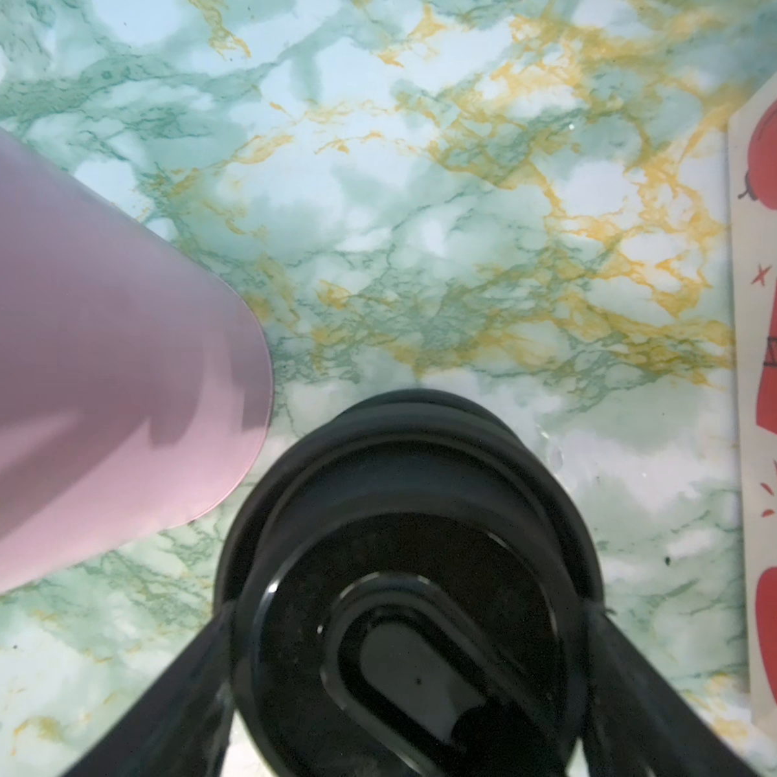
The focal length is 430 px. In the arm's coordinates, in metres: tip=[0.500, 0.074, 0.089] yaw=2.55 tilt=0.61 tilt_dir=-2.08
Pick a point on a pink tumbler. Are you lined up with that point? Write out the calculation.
Pink tumbler: at (11, 379)
Spot straight below the gripper: (404, 552)
Offset right in the picture ≈ -0.057 m
Offset up in the picture ≈ 0.046 m
Picture right, in the arm's axes = (cos(yaw), sin(yaw)) = (cos(2.55), sin(2.55)) = (-0.830, 0.558)
Picture up, in the arm's axes = (-sin(yaw), cos(yaw)) = (-0.558, -0.830)
Move = offset right × picture right + offset up × picture up = -0.057 × (-0.830, 0.558) + 0.046 × (-0.558, -0.830) = (0.022, -0.070) m
Goal = tip + move = (0.500, 0.074) + (0.022, -0.070) = (0.522, 0.004) m
Distance to move = √(0.022² + (-0.070)²) = 0.073 m
Lined up (within 0.02 m)? 0.073 ≥ 0.02, so no
